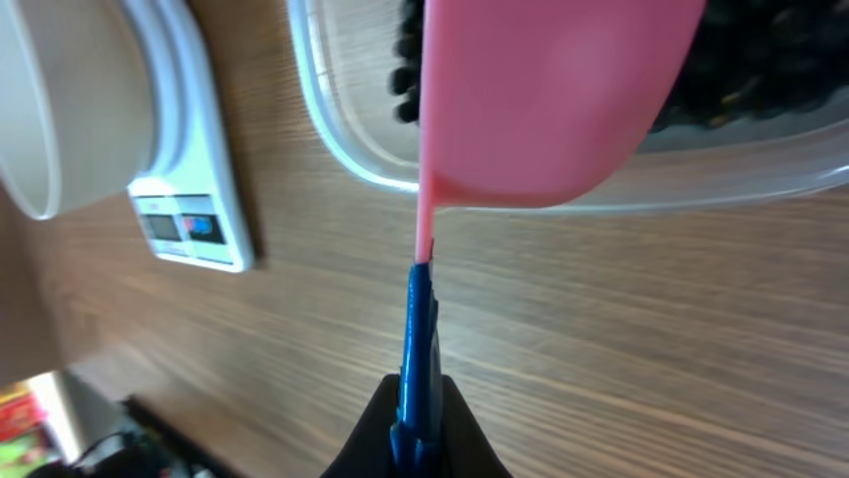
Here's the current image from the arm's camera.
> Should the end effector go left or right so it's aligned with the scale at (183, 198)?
left
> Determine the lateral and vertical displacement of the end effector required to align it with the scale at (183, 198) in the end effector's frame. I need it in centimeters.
18.2 to the left / 3.7 down
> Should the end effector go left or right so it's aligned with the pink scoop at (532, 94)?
right
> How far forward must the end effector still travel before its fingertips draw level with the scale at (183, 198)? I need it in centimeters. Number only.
23.7
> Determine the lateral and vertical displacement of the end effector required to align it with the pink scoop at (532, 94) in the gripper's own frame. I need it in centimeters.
2.0 to the right / 6.3 up
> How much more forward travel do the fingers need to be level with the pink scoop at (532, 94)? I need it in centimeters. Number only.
0.8
